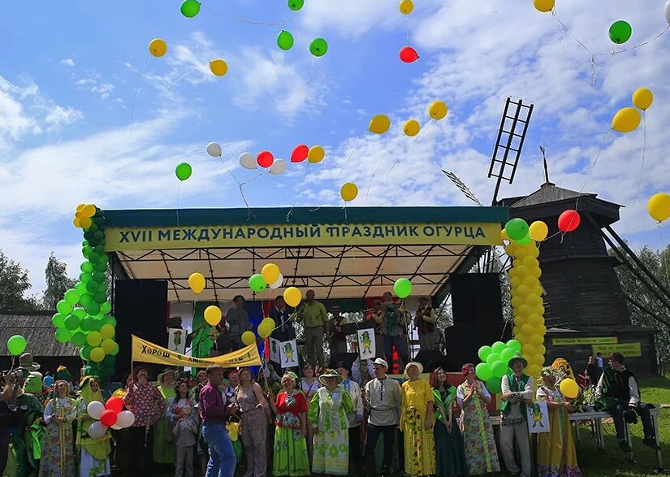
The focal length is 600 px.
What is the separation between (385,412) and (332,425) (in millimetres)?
690

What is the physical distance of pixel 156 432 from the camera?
24.7 feet

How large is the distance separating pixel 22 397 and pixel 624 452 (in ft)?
24.7

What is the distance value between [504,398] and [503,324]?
15.4ft

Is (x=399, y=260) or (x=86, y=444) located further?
(x=399, y=260)

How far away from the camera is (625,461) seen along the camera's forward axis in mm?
7458

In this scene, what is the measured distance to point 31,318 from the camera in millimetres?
25620

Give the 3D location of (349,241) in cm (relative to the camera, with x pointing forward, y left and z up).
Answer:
(1015, -25, -6)

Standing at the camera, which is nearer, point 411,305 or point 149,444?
point 149,444

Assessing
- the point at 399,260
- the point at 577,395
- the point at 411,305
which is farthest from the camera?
the point at 411,305

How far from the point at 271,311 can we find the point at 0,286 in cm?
3403

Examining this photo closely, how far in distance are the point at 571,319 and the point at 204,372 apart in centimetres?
1604

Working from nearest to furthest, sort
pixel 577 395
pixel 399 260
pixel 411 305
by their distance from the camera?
1. pixel 577 395
2. pixel 399 260
3. pixel 411 305

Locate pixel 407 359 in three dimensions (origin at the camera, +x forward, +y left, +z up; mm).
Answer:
(10679, -1285, -2151)

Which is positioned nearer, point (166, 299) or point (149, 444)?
point (149, 444)

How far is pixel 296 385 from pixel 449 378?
2706mm

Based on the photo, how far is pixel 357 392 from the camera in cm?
723

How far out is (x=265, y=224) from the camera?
10097 millimetres

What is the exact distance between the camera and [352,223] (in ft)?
33.6

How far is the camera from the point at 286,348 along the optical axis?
380 inches

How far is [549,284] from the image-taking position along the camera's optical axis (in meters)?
21.3

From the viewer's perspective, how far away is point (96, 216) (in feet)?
31.4

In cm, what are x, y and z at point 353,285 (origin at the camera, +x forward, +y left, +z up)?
(1516, -47, -119)
